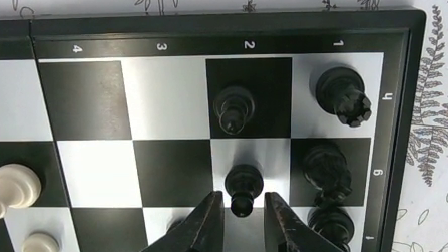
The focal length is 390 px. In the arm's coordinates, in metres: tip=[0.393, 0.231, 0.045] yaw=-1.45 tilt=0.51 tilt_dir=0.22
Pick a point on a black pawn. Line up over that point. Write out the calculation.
Black pawn: at (243, 188)
Where the gripper would land: (240, 204)
Gap right in the image: about 0.000 m
Gap up in the image: about 0.004 m
Image right, in the arm's axes = (cos(yaw), sin(yaw)) = (cos(-1.45), sin(-1.45)) = (0.121, -0.993)
Image up, in the arm's axes = (-sin(yaw), cos(yaw)) = (0.993, 0.121)
Move = gap right * image right + gap up * image up = 0.000 * (0.121, -0.993) + 0.004 * (0.993, 0.121) = (0.004, 0.000) m
New position = tip + move = (0.393, 0.231) + (0.004, 0.000) = (0.397, 0.231) m
Distance to move = sqrt(0.004^2 + 0.000^2) = 0.004 m
Lined up before moving (within 0.02 m)? 0.004 < 0.02, so yes
